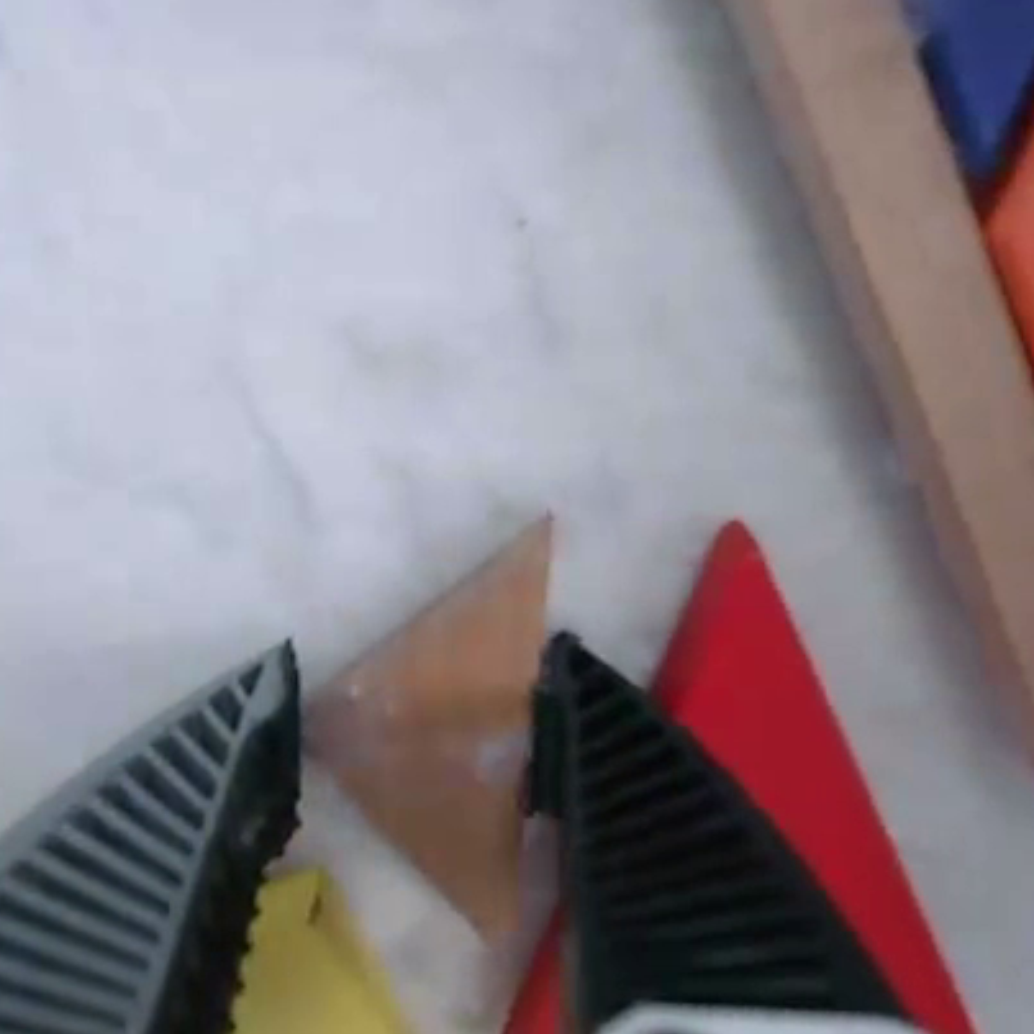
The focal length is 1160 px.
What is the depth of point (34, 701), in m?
0.129
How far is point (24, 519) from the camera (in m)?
0.122
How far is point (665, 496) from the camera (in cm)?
11.7
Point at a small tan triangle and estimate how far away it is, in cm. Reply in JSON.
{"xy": [450, 724], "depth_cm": 11.7}
